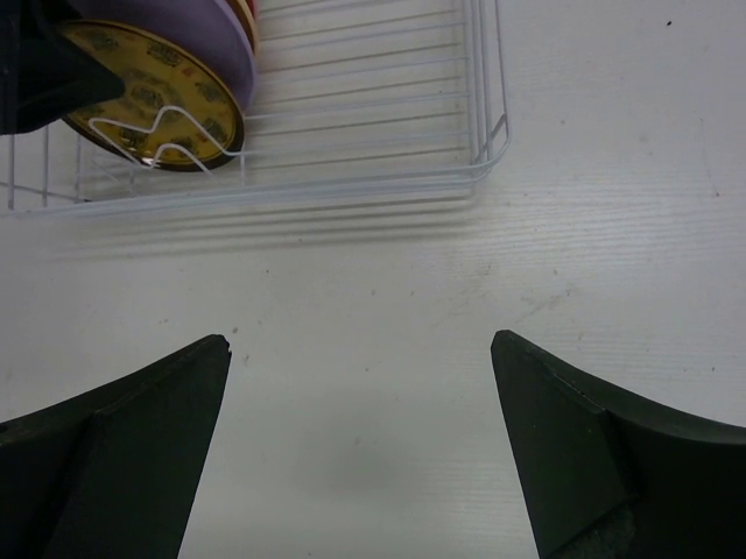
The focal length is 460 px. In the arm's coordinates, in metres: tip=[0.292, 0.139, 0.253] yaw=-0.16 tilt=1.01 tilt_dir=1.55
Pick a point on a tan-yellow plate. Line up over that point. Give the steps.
Tan-yellow plate: pixel (161, 76)
Going straight down, the gripper lands at: (429, 339)
Error right in the image ≈ -0.179 m
Error up in the image ≈ 0.192 m
Image right, in the arm's axes = (cos(yaw), sin(yaw)) = (cos(-0.16), sin(-0.16)) = (0.987, -0.159)
Image up, in the arm's axes = (-sin(yaw), cos(yaw)) = (0.159, 0.987)
Move = error right · image right + error up · image up = -0.179 · (0.987, -0.159) + 0.192 · (0.159, 0.987) = (-0.146, 0.218) m
Target = tip + move = (0.292, 0.139) + (-0.146, 0.218) = (0.146, 0.357) m
Distance to move = √((-0.146)² + 0.218²) = 0.262 m
Lined up to begin with (within 0.02 m)? 0.262 ≥ 0.02, so no
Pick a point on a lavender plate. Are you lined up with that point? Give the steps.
Lavender plate: pixel (205, 28)
Going straight down, the gripper lands at: (429, 339)
Error right in the image ≈ -0.133 m
Error up in the image ≈ 0.210 m
Image right, in the arm's axes = (cos(yaw), sin(yaw)) = (cos(-0.16), sin(-0.16)) = (0.987, -0.159)
Image up, in the arm's axes = (-sin(yaw), cos(yaw)) = (0.159, 0.987)
Move = error right · image right + error up · image up = -0.133 · (0.987, -0.159) + 0.210 · (0.159, 0.987) = (-0.098, 0.228) m
Target = tip + move = (0.292, 0.139) + (-0.098, 0.228) = (0.194, 0.367) m
Distance to move = √((-0.098)² + 0.228²) = 0.248 m
Lined up (within 0.02 m)? 0.248 ≥ 0.02, so no
